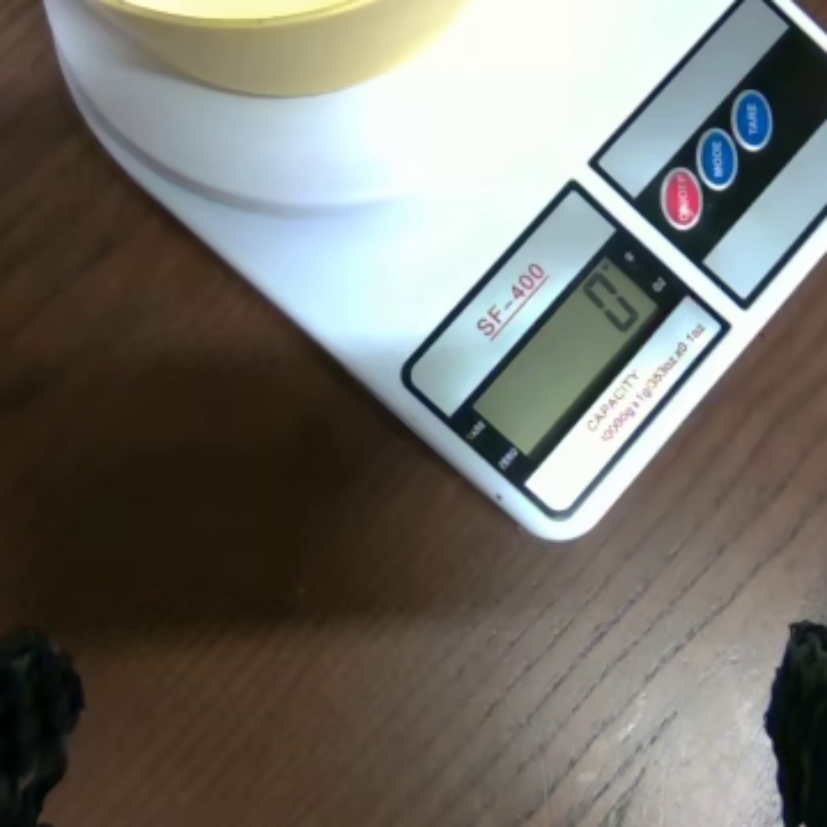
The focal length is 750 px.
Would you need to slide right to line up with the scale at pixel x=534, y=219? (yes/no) Yes.
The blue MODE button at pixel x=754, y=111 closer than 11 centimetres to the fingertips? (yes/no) No.
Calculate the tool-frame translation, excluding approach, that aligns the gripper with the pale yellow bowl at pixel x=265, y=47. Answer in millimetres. Left by 30 millimetres and up by 72 millimetres.
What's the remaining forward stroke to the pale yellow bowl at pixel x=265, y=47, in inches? 3 inches.
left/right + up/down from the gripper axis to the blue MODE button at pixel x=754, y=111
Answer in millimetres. Right by 85 millimetres and up by 57 millimetres.
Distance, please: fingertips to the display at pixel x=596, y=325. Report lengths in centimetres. 12 centimetres.
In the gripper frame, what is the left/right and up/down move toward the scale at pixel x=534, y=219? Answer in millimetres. Right by 27 millimetres and up by 33 millimetres.
